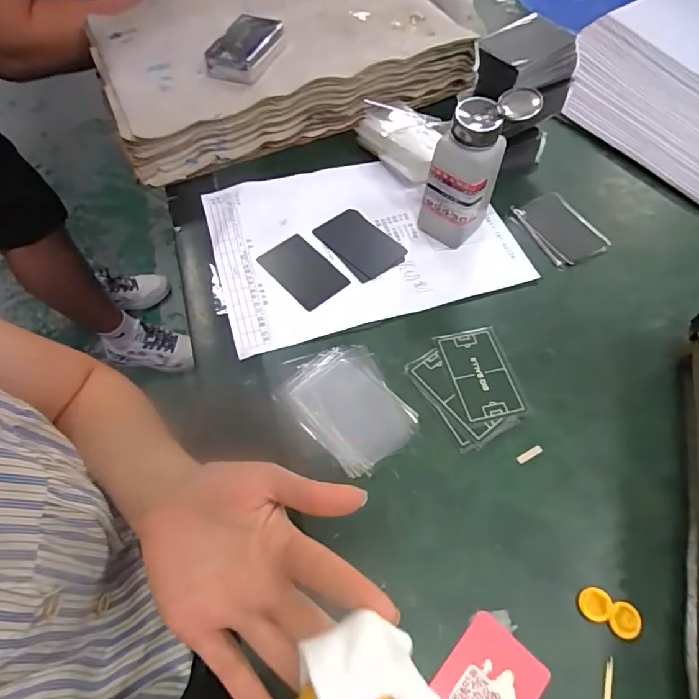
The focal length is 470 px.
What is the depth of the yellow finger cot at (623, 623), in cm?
30.7
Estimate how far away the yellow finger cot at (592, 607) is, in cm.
31.4
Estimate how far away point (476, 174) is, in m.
0.404
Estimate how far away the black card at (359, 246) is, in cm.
48.1
